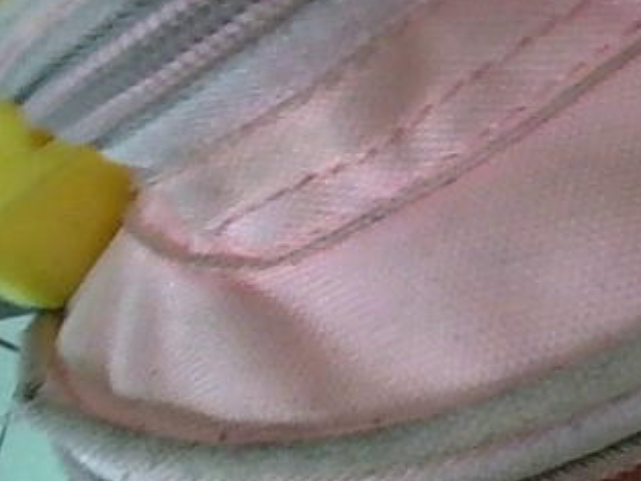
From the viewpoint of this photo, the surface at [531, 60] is 82 millimeters away.
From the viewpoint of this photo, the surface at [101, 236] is 133 millimeters away.
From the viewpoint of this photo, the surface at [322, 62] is 84 millimeters away.
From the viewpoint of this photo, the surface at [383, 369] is 85 millimeters away.
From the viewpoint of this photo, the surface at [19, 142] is 119 millimeters away.
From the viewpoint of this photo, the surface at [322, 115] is 86 millimeters away.
